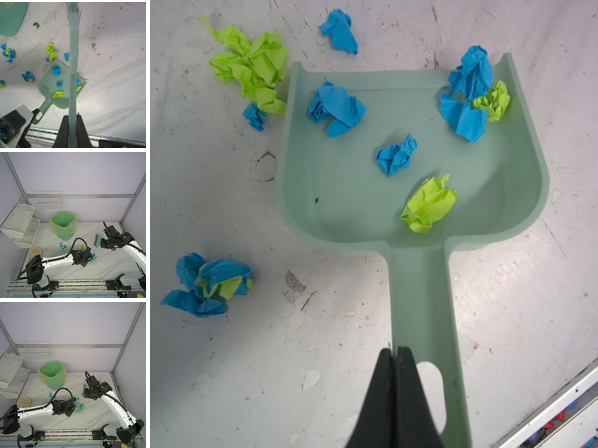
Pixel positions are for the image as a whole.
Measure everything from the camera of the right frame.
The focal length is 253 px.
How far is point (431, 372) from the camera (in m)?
0.192
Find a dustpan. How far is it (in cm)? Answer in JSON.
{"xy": [340, 202], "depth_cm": 16.2}
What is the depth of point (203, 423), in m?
0.198
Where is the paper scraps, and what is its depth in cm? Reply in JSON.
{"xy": [396, 154], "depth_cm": 16.5}
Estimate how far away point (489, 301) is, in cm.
19.0
